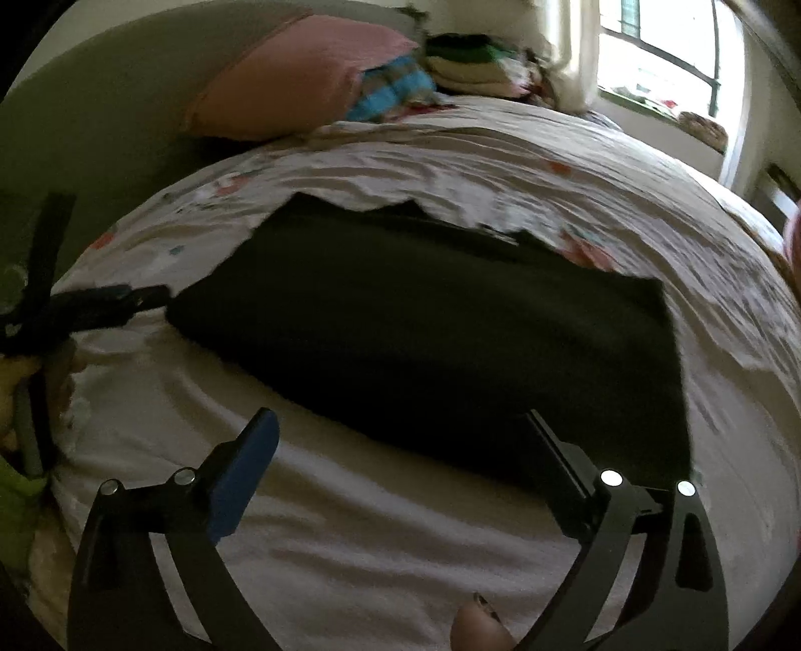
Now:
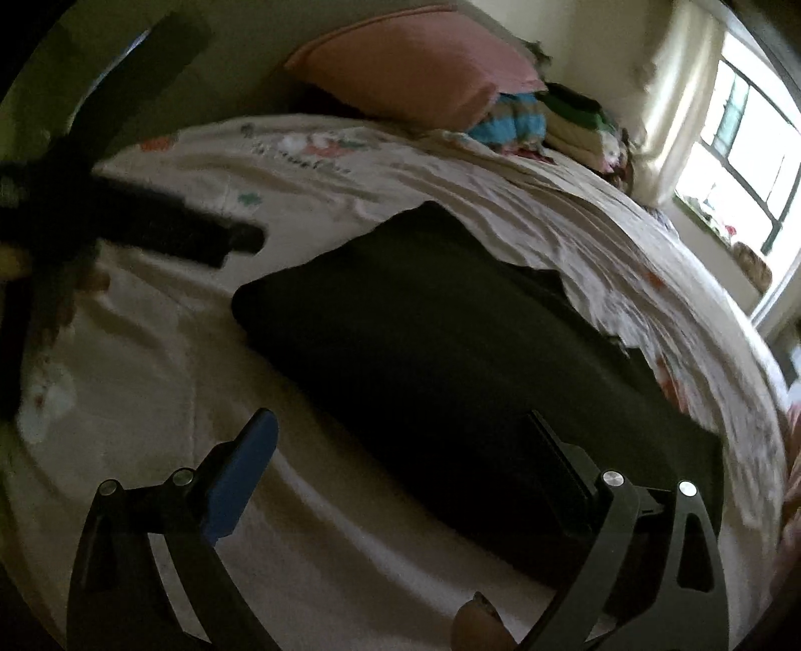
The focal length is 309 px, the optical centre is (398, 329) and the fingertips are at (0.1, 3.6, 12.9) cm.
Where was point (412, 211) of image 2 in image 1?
[282, 207]
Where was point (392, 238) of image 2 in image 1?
[264, 232]
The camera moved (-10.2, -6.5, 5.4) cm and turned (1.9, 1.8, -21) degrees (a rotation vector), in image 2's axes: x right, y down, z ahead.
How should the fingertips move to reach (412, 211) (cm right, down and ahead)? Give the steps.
In image 1: (282, 207)
Lens distortion: too large to triangulate
Estimated depth ≈ 26.9 cm
Right of the camera ≈ 1.3 cm
Down from the camera ≈ -10.9 cm
From the fingertips = (right, down, depth) - fingertips = (1.3, -10.9, 26.9) - (0.1, 3.6, 12.9) = (1.2, -14.5, 14.0) cm
Is that point where the fingertips would close? no
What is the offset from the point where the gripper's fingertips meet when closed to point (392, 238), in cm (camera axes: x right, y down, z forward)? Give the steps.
In image 1: (264, 232)
Lens distortion: too large to triangulate
Estimated depth ≈ 24.0 cm
Right of the camera ≈ -0.4 cm
Down from the camera ≈ -7.3 cm
From the fingertips = (right, down, depth) - fingertips = (-0.4, -7.3, 24.0) - (0.1, 3.6, 12.9) = (-0.5, -10.9, 11.1) cm
Is that point where the fingertips would close? no
